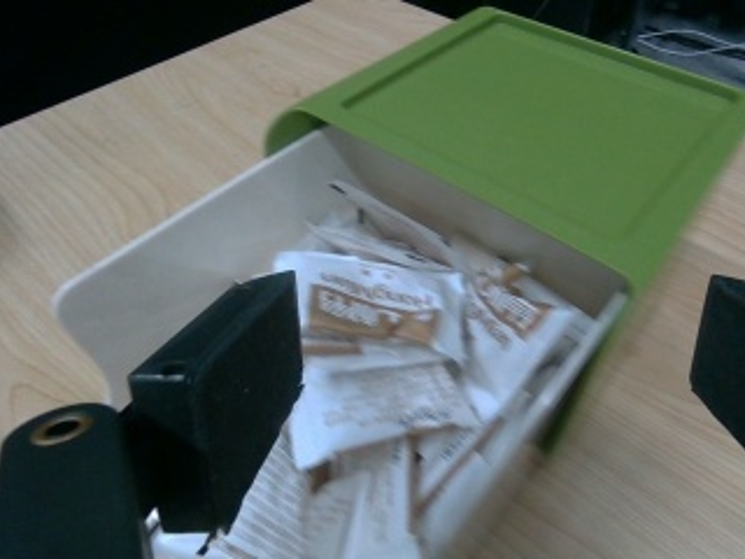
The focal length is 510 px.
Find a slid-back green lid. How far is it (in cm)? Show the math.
Pixel: (578, 133)
Edge pixels: (369, 67), (699, 196)
Size in pixels = √((699 - 369)² + (196 - 67)²) = 354 px
Physical size ≈ 13.5 cm
Distance from the camera = focal length · physical size / size in pixels = 510 · 13.5 / 354 = 19.4 cm
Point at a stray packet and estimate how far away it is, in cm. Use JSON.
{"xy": [373, 301], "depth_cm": 16.5}
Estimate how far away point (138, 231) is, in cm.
32.6
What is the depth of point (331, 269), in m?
0.170
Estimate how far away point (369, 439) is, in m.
0.155
